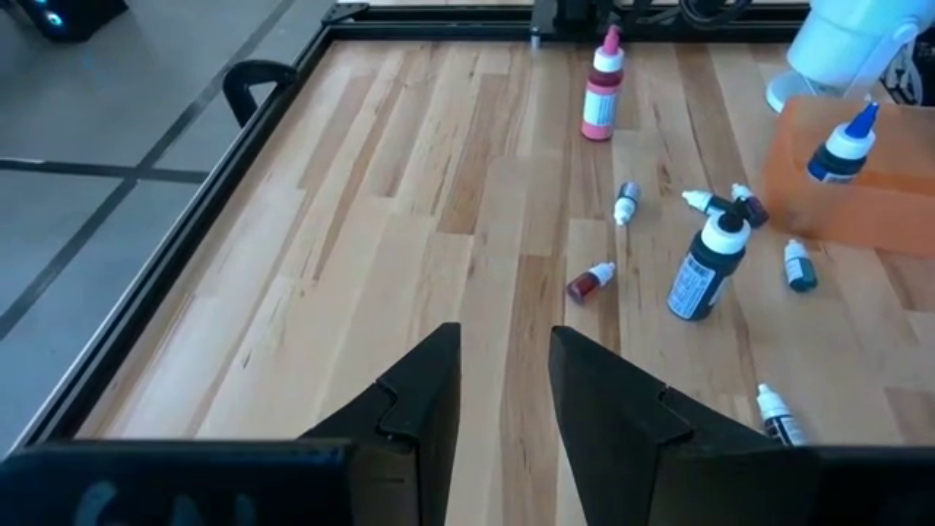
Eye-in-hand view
- If the pink bottle seen at 605,79 were nudged slightly to the right from the camera's view, would the pink bottle seen at 605,79 and the blue-capped bottle seen at 839,159 end up further apart or closer together?
- closer together
- Does moving the pink bottle seen at 605,79 leftward, as the camera sees it, eat into the gap between it and the blue-capped bottle seen at 839,159?
- no
- If the robot collected items in top-down order as shown in the photo, which of the pink bottle seen at 605,79 or the blue-capped bottle seen at 839,159 would be collected earlier?
- the pink bottle
- After rotating the image 180 degrees, would the blue-capped bottle seen at 839,159 be shown higher than the pink bottle seen at 605,79?
- yes
